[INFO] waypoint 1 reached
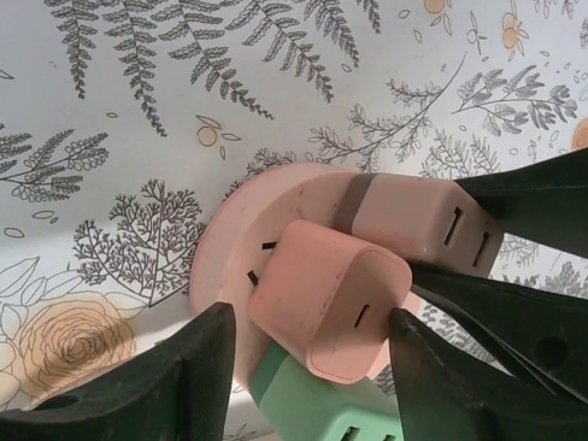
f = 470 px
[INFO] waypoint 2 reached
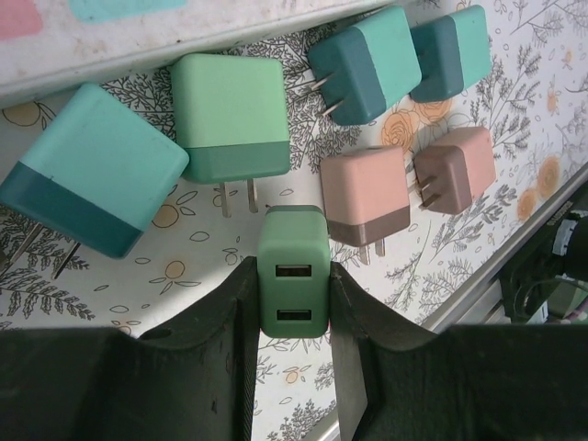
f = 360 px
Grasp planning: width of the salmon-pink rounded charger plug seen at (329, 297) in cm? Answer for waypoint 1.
4.6 centimetres

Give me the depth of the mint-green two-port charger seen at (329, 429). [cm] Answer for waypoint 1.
14.1 centimetres

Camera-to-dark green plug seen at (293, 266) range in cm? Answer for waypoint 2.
12.3 centimetres

